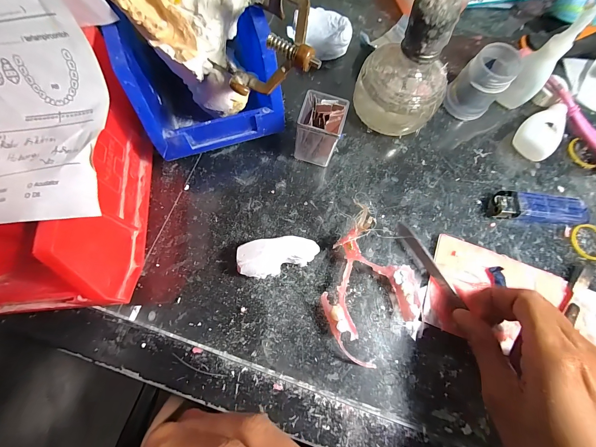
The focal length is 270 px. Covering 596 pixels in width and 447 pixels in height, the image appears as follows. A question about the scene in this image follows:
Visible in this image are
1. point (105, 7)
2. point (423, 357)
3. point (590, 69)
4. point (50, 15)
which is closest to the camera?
point (50, 15)

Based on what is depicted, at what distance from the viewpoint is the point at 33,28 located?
12.6cm

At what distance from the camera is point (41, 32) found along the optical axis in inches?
4.99

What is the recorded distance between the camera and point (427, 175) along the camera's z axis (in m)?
0.248

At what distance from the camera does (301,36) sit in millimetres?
140

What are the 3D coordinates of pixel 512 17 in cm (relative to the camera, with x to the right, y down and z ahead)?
(27.2, -26.2, 33.8)

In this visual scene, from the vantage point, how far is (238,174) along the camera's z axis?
0.785 feet

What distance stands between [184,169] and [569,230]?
1.132ft

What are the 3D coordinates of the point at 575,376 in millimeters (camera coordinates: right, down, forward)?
(136, 75, 131)

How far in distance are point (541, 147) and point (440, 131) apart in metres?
0.088

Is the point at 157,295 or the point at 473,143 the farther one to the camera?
the point at 473,143

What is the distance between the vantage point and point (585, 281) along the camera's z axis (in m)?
0.214

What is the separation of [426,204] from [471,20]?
9.94 inches

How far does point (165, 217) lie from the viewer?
225 millimetres

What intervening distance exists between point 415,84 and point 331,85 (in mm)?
89

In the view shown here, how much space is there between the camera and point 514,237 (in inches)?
9.17

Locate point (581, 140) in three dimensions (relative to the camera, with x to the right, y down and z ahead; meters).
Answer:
(0.281, -0.083, 0.265)

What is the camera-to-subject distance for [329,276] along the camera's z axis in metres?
0.218

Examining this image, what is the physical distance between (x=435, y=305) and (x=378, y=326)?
4.8 centimetres

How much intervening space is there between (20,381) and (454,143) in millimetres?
1319

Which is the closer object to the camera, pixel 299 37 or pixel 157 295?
pixel 299 37

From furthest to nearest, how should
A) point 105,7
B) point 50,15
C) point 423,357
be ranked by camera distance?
point 423,357, point 105,7, point 50,15

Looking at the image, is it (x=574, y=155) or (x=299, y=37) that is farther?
(x=574, y=155)
